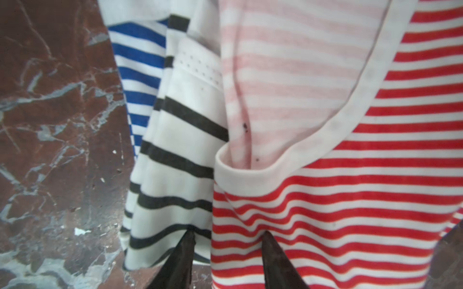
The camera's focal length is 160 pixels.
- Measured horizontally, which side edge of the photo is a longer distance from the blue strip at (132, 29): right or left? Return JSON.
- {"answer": "right"}
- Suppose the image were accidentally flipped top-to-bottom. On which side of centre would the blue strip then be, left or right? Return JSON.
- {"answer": "left"}
